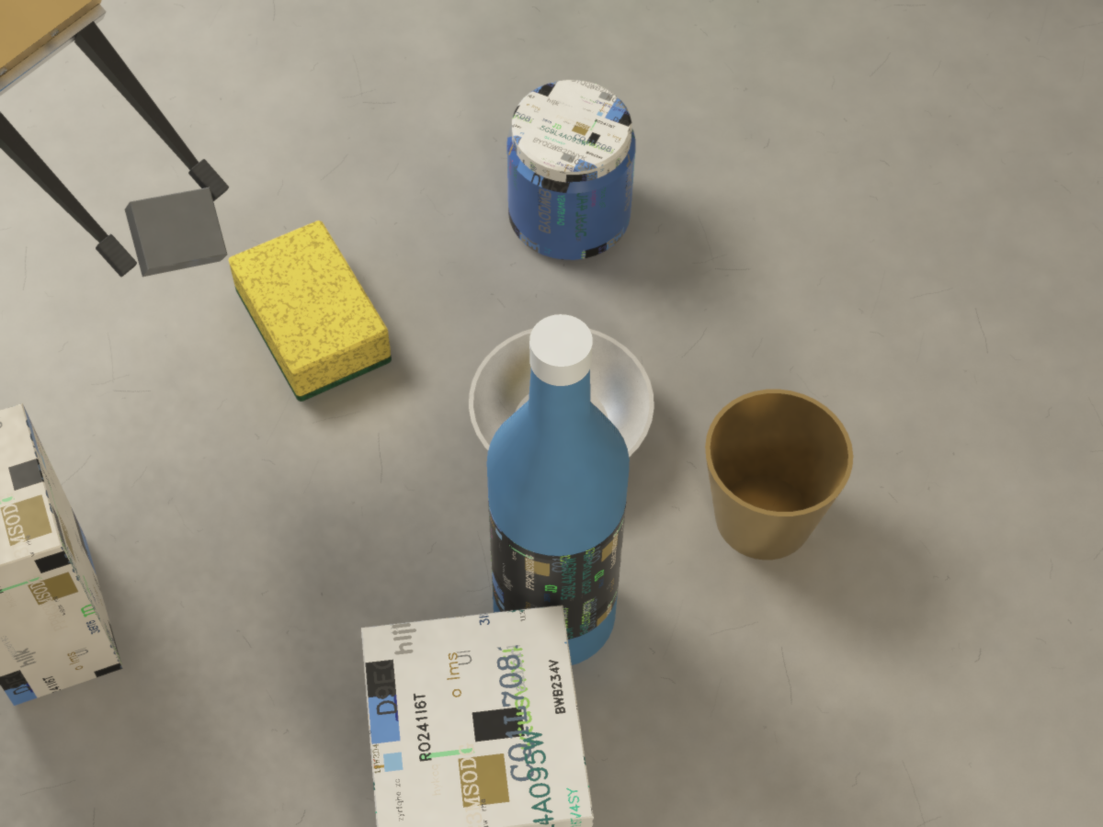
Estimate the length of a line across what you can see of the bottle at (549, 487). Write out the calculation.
True span ≈ 7.3 cm
Endpoints: (488, 482), (626, 494)
Span in the image = √((626 - 488)² + (494 - 482)²) = 139 px
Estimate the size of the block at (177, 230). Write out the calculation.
True span ≈ 4.5 cm
Endpoints: (132, 240), (218, 222)
Span in the image = √((218 - 132)² + (240 - 222)²) = 88 px
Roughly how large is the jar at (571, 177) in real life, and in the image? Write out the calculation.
True span ≈ 12.3 cm
Endpoints: (571, 80), (571, 259)
Span in the image = 259 - 80 = 179 px
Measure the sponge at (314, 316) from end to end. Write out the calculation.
True span ≈ 11.3 cm
Endpoints: (272, 240), (351, 380)
Span in the image = √((351 - 272)² + (380 - 240)²) = 161 px
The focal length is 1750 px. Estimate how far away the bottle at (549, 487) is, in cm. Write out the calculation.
Distance from the camera = focal length × true span / span in the image = 1750 × 7.3 / 139 = 91.9 cm
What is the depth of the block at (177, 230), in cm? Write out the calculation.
Distance from the camera = focal length × true span / span in the image = 1750 × 4.5 / 88 = 89.5 cm
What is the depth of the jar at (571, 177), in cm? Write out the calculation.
Distance from the camera = focal length × true span / span in the image = 1750 × 12.3 / 179 = 120.3 cm
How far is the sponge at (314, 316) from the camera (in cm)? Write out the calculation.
Distance from the camera = focal length × true span / span in the image = 1750 × 11.3 / 161 = 122.8 cm
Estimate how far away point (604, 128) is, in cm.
116.6
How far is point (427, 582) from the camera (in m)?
1.10
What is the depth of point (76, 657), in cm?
103.3
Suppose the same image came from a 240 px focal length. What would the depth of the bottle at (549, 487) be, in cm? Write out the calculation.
Distance from the camera = focal length × true span / span in the image = 240 × 7.3 / 139 = 12.6 cm
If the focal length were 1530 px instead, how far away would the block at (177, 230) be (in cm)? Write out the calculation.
Distance from the camera = focal length × true span / span in the image = 1530 × 4.5 / 88 = 78.2 cm
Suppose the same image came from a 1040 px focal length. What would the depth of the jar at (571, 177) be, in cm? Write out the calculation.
Distance from the camera = focal length × true span / span in the image = 1040 × 12.3 / 179 = 71.5 cm
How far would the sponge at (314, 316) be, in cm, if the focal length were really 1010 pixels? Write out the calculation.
Distance from the camera = focal length × true span / span in the image = 1010 × 11.3 / 161 = 70.9 cm
